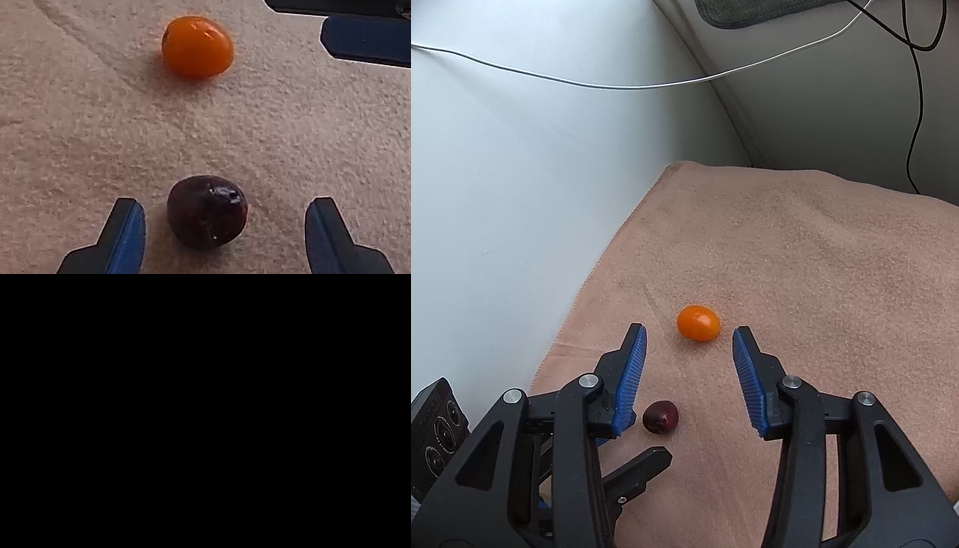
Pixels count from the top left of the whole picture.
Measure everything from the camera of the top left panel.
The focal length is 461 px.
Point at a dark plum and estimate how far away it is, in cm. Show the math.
Position in the image: (207, 209)
Edges: (165, 213), (247, 213)
Span in the image = 247 - 165 = 82 px
Real span ≈ 2.4 cm
Distance from the camera = focal length × real span / span in the image = 461 × 2.4 / 82 = 13.5 cm
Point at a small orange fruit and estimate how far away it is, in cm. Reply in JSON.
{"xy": [198, 56], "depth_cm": 17.5}
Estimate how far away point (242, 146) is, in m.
0.170
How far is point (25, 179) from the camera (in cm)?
12.9
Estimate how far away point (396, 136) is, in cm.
20.8
